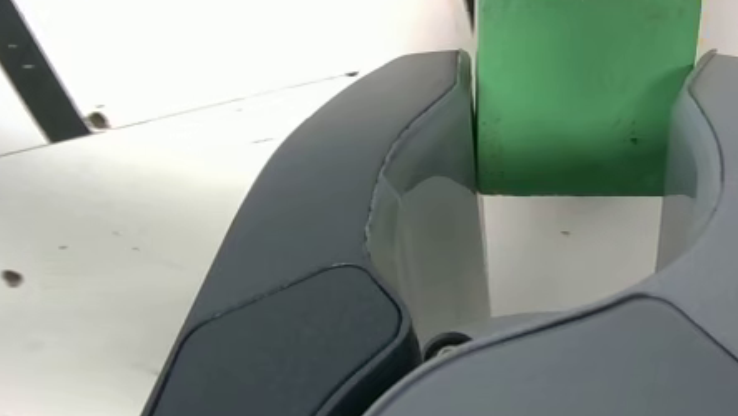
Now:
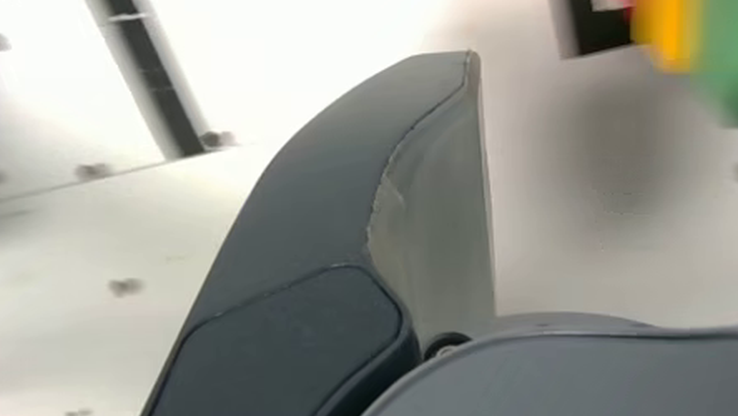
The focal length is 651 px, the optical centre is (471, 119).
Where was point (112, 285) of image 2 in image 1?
[5, 276]
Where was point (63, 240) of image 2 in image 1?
out of view
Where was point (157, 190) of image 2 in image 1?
[39, 175]
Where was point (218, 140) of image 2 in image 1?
[104, 121]
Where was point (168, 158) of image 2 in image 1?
[48, 142]
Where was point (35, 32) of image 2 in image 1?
out of view
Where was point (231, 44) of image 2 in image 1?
[106, 16]
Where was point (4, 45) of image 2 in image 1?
out of view
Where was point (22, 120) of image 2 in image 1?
out of view
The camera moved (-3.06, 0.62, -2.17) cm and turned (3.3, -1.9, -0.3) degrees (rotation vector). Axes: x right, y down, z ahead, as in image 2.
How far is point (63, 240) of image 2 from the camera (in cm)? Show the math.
In image 1: out of view, so can't triangulate
Depth by eye ≈ 31.9 cm
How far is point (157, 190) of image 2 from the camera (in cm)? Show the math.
In image 1: (39, 175)
Lens distortion: small
Without the rotation = (39, 175) rotated by (-3.3, 1.9, 0.3) degrees = (66, 209)
Disparity in x = 66 - 157 = -91 px
Pixels from centre = 66 - 471 = -405 px
Depth = (focal length · move right - pixels from centre · move ahead) / disparity = (651 · (-3.06) - (-405) · (-2.17)) / (-91) = (-1992.06 - 878.85) / (-91) = -2870.91 / (-91) = 31.5 cm
